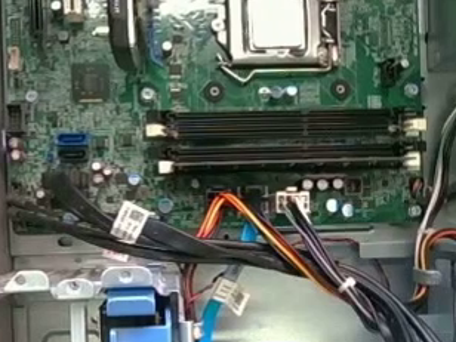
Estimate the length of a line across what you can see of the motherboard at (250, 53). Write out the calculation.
Actual size ≈ 24.2 cm
Edges: (6, 53), (418, 53)
Apparent size = 418 - 6 = 412 px
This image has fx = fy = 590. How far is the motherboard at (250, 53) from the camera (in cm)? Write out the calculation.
Depth = focal length · actual size / apparent size = 590 · 24.2 / 412 = 34.7 cm
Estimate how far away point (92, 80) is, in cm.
33.8
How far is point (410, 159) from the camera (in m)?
0.331
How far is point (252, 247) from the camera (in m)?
0.301
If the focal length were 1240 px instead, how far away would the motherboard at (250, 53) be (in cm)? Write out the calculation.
Depth = focal length · actual size / apparent size = 1240 · 24.2 / 412 = 72.8 cm
